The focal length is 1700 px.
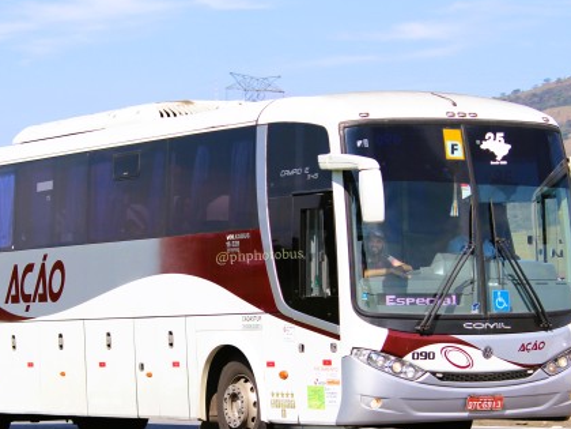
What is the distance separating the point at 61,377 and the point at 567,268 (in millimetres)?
7756

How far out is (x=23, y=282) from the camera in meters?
23.5

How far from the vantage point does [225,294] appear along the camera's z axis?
19310 millimetres

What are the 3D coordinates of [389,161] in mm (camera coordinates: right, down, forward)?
(1088, -555, 17822)

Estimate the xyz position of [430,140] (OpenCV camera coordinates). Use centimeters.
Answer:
(153, -78, 1807)

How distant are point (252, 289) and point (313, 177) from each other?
1594 millimetres

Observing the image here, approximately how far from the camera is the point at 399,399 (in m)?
17.3

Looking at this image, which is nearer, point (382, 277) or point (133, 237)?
point (382, 277)

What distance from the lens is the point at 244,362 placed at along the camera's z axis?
63.0ft

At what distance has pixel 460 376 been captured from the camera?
1751cm

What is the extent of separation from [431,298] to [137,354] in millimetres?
5095

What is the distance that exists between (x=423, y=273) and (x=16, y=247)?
8.14m

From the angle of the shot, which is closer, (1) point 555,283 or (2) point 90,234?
(1) point 555,283

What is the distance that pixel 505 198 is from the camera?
1813 centimetres

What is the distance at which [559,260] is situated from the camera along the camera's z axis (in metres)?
18.2

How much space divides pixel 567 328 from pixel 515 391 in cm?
96

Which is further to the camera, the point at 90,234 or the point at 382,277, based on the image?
the point at 90,234

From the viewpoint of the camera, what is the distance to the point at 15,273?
23.7 meters

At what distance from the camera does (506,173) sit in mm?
18278

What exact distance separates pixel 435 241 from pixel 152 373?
4846 millimetres

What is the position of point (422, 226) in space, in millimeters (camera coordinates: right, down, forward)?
(1406, 126, 17544)
